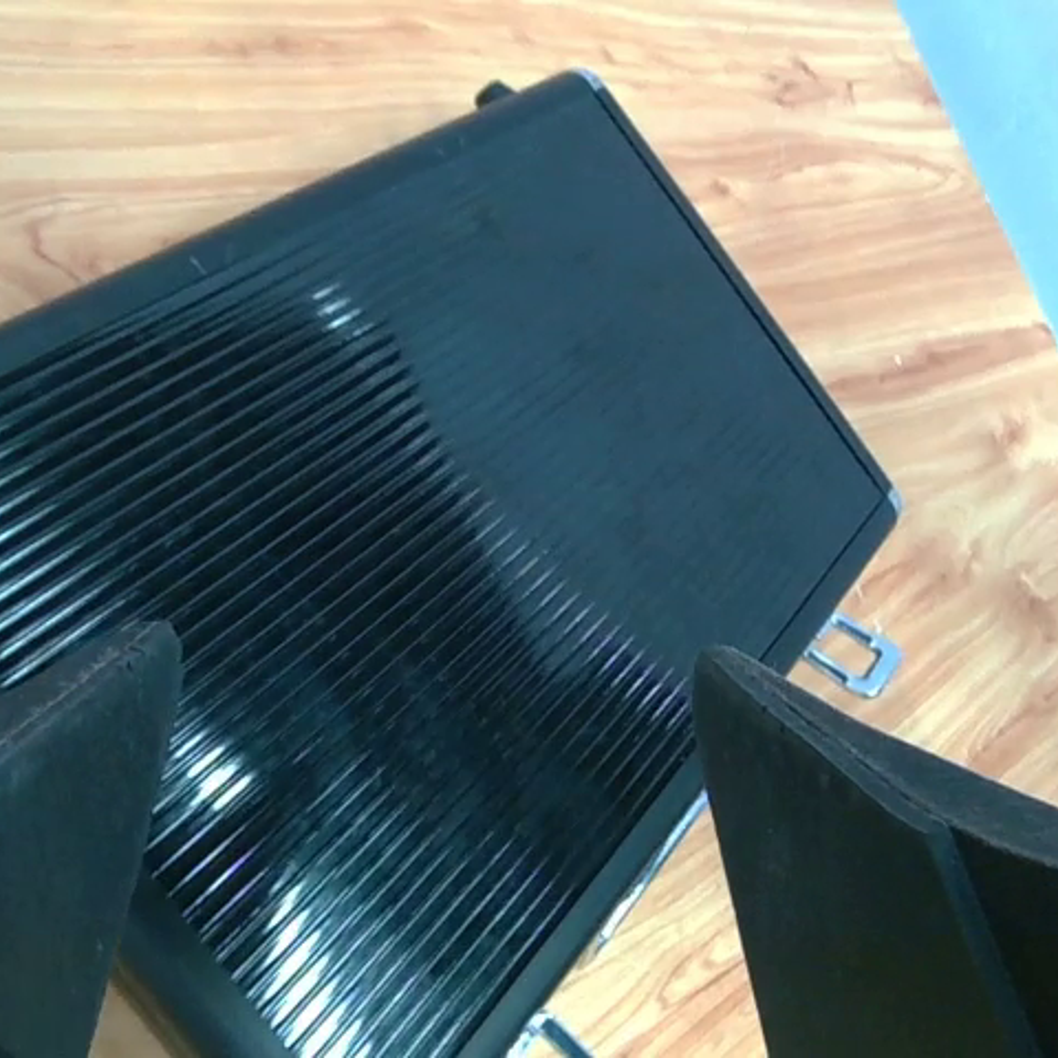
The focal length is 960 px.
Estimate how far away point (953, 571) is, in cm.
47.0
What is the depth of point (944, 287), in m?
0.545
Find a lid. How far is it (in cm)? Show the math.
Position in the image: (369, 508)
Edges: (147, 261), (619, 902)
Apparent size = sqrt((619 - 147)^2 + (902 - 261)^2) = 796 px
Actual size ≈ 19.9 cm
Depth = focal length * actual size / apparent size = 960 * 19.9 / 796 = 24.0 cm
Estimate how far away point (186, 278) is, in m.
0.233
